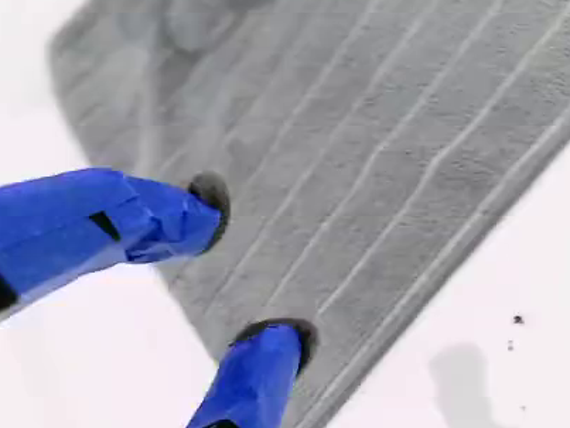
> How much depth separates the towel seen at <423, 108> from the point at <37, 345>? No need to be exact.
~122 mm
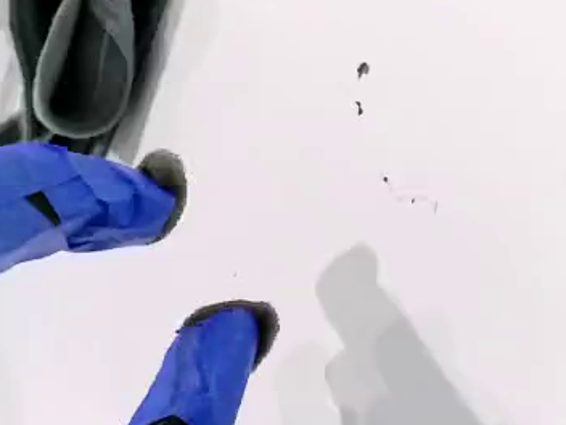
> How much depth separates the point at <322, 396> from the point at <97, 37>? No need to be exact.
~99 mm
